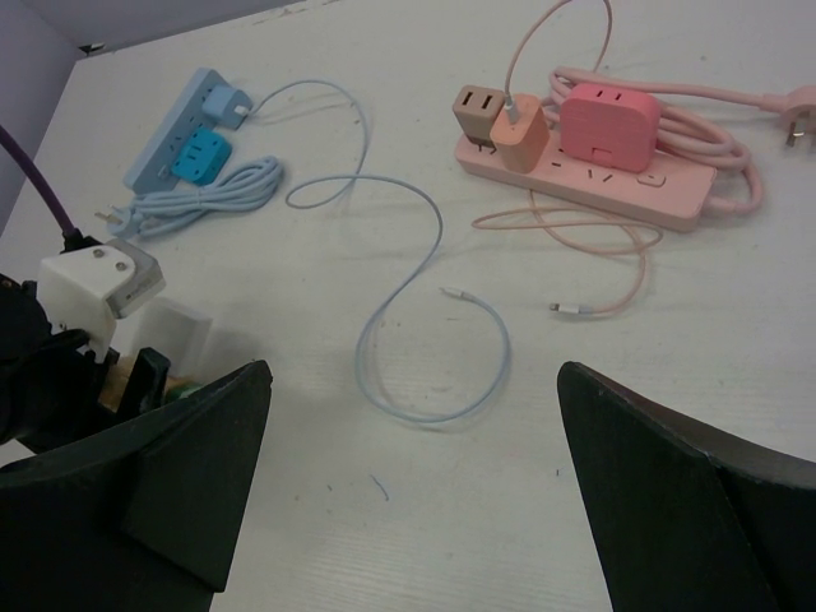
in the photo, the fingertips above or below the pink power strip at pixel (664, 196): below
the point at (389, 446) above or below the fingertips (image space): below
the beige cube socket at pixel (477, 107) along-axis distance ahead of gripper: 284 mm
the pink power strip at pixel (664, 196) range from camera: 350 mm
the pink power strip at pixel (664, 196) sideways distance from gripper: right by 174 mm
